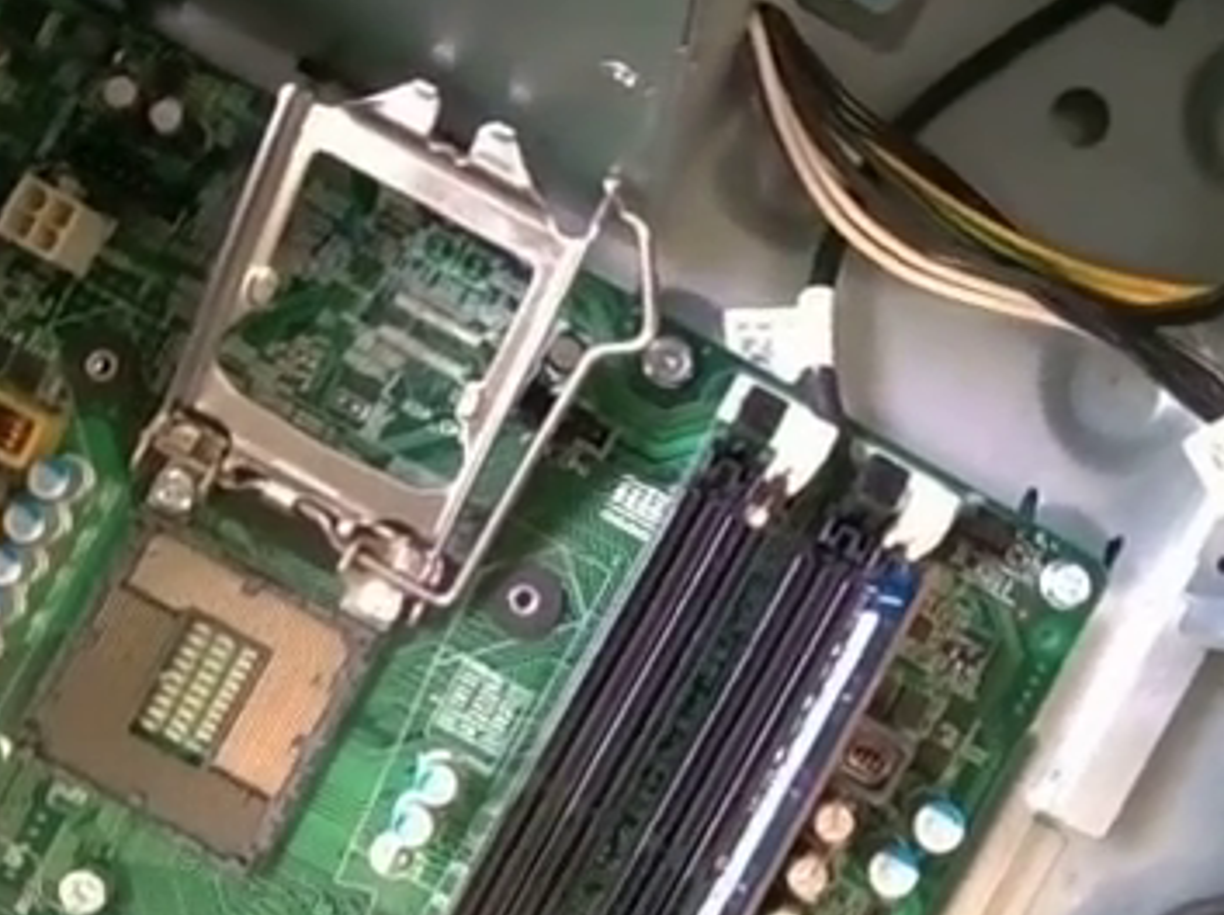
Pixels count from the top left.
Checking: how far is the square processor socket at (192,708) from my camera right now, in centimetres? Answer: roughly 21.2 centimetres
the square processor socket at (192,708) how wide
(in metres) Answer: roughly 0.040 metres
